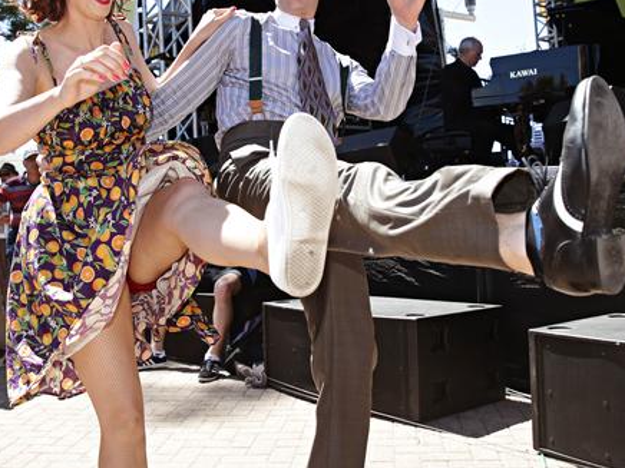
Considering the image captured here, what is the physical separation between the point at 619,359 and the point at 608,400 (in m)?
0.19

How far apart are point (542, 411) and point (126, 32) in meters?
2.52

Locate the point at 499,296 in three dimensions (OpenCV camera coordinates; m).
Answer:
(1.21, 0.41, 4.65)

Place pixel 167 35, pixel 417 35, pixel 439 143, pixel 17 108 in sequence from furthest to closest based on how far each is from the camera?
1. pixel 167 35
2. pixel 439 143
3. pixel 417 35
4. pixel 17 108

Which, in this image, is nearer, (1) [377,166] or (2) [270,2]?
(1) [377,166]

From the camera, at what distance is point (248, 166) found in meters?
2.06

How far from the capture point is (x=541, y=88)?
686 centimetres

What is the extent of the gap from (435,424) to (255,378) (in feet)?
5.02

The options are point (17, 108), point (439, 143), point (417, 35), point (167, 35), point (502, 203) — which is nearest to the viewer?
point (502, 203)

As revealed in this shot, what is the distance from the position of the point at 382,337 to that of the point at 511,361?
1059mm

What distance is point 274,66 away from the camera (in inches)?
89.8

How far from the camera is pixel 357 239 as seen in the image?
165 centimetres

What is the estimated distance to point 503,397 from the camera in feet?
14.9

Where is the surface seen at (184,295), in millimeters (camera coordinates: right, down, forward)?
(-404, 194, 2200)

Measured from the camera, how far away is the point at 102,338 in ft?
6.32

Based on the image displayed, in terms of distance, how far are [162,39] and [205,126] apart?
1.23 metres

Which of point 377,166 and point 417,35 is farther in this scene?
point 417,35

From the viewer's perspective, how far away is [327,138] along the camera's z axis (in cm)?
166

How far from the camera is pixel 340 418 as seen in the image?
1.97 m

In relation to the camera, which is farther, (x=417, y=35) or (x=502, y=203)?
(x=417, y=35)

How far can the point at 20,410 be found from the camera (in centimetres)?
488

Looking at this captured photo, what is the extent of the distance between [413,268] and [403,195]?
3.65m

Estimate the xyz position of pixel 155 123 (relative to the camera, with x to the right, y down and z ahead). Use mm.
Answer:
(-513, -361, 2261)
